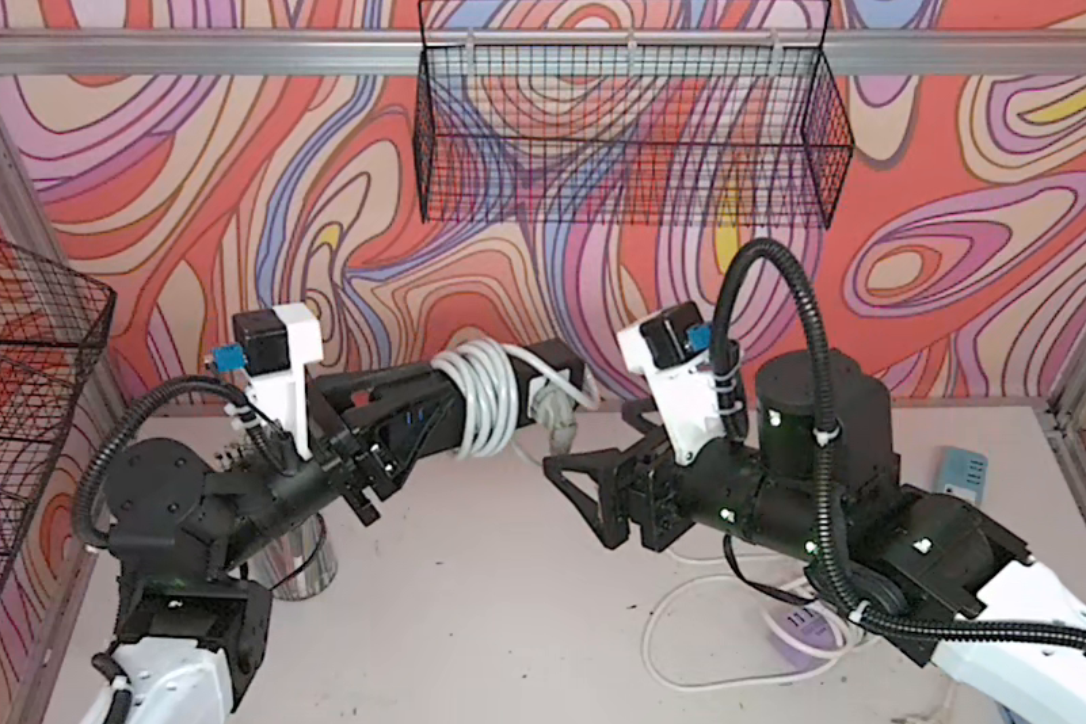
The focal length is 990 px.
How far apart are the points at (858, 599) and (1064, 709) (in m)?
0.106
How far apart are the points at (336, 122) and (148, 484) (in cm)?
56.1
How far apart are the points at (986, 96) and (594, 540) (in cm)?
66.6
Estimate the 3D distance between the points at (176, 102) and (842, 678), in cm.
85.9
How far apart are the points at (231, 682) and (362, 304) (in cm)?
64.1
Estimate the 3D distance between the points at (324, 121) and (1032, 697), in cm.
82.9
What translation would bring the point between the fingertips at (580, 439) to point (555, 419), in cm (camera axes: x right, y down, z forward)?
-1.8, -1.5, 0.9
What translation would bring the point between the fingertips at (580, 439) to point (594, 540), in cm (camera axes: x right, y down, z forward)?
0.7, 6.9, -5.2
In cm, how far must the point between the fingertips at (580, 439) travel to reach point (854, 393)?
23.3
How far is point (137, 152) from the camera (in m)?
1.001
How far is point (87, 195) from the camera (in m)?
1.032
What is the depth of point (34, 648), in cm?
106.4
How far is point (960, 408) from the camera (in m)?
1.255
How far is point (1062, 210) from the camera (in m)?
1.066
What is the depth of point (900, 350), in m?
1.212
